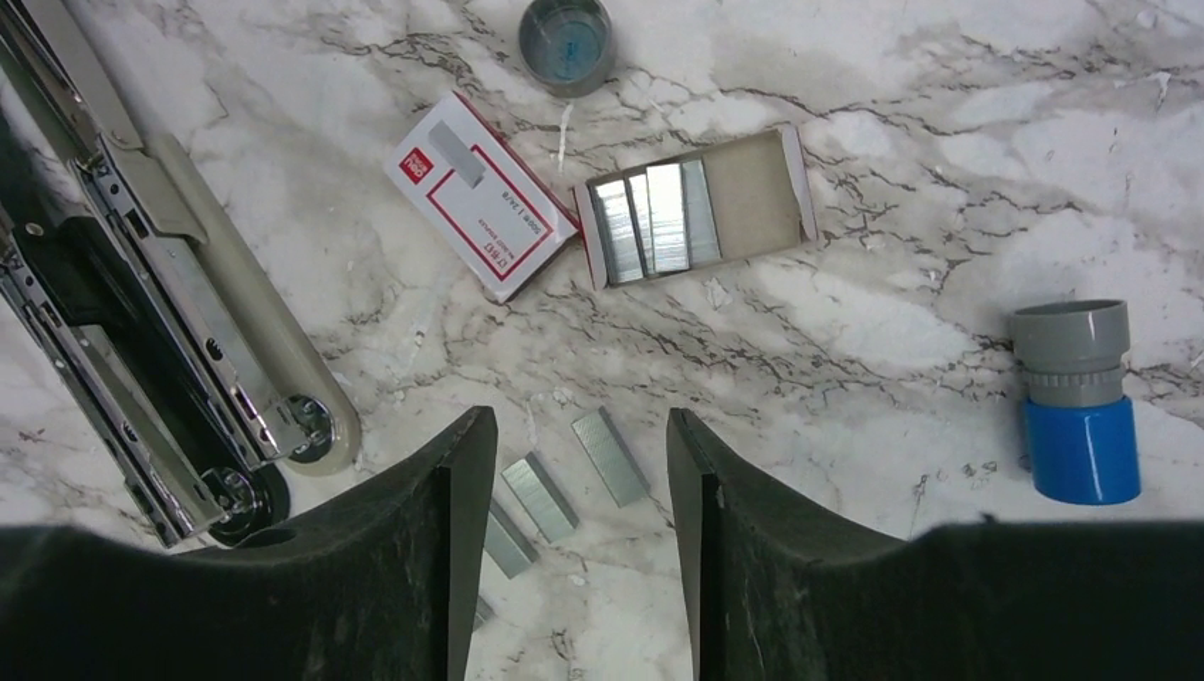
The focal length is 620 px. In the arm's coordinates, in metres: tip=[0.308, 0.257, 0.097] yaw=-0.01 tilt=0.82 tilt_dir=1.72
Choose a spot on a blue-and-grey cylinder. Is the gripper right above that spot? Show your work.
Blue-and-grey cylinder: pixel (1075, 406)
Going straight down, the gripper lands at: (629, 381)
Error right in the picture ~ 0.138 m
Error up in the picture ~ -0.003 m
Picture right, in the arm's axes = (cos(yaw), sin(yaw)) = (cos(-0.01), sin(-0.01)) = (1.000, -0.010)
Picture up, in the arm's axes = (-sin(yaw), cos(yaw)) = (0.010, 1.000)
Move = error right * picture right + error up * picture up = 0.138 * (1.000, -0.010) + (-0.003) * (0.010, 1.000) = (0.138, -0.004) m
Target = tip + move = (0.308, 0.257) + (0.138, -0.004) = (0.446, 0.253) m
Distance to move = sqrt(0.138**2 + (-0.004)**2) = 0.138 m
Lined up (within 0.02 m)? 0.138 >= 0.02, so no
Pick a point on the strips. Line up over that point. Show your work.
Strips: pixel (609, 454)
Going straight down, the gripper lands at: (629, 381)
Error right in the picture ~ -0.007 m
Error up in the picture ~ -0.028 m
Picture right, in the arm's axes = (cos(yaw), sin(yaw)) = (cos(-0.01), sin(-0.01)) = (1.000, -0.010)
Picture up, in the arm's axes = (-sin(yaw), cos(yaw)) = (0.010, 1.000)
Move = error right * picture right + error up * picture up = -0.007 * (1.000, -0.010) + (-0.028) * (0.010, 1.000) = (-0.007, -0.028) m
Target = tip + move = (0.308, 0.257) + (-0.007, -0.028) = (0.301, 0.229) m
Distance to move = sqrt((-0.007)**2 + (-0.028)**2) = 0.029 m
Lined up before moving (within 0.02 m)? 0.029 >= 0.02, so no
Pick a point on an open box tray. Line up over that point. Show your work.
Open box tray: pixel (694, 209)
Going straight down, the gripper lands at: (629, 381)
Error right in the picture ~ 0.024 m
Error up in the picture ~ 0.061 m
Picture right, in the arm's axes = (cos(yaw), sin(yaw)) = (cos(-0.01), sin(-0.01)) = (1.000, -0.010)
Picture up, in the arm's axes = (-sin(yaw), cos(yaw)) = (0.010, 1.000)
Move = error right * picture right + error up * picture up = 0.024 * (1.000, -0.010) + 0.061 * (0.010, 1.000) = (0.025, 0.061) m
Target = tip + move = (0.308, 0.257) + (0.025, 0.061) = (0.333, 0.318) m
Distance to move = sqrt(0.025**2 + 0.061**2) = 0.066 m
Lined up before moving (within 0.02 m)? 0.066 >= 0.02, so no
